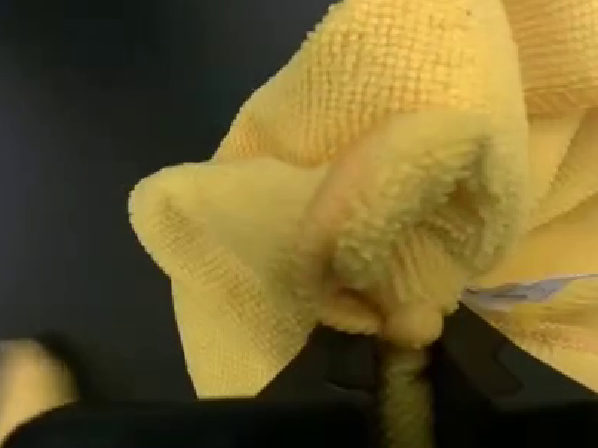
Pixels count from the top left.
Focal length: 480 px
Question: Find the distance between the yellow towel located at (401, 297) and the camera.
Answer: 8 cm.

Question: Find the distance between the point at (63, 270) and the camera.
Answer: 17 cm.

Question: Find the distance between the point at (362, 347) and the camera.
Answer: 7 cm.

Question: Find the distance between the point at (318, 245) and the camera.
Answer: 8 cm.

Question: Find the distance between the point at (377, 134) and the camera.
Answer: 8 cm.

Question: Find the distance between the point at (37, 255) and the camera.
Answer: 17 cm.

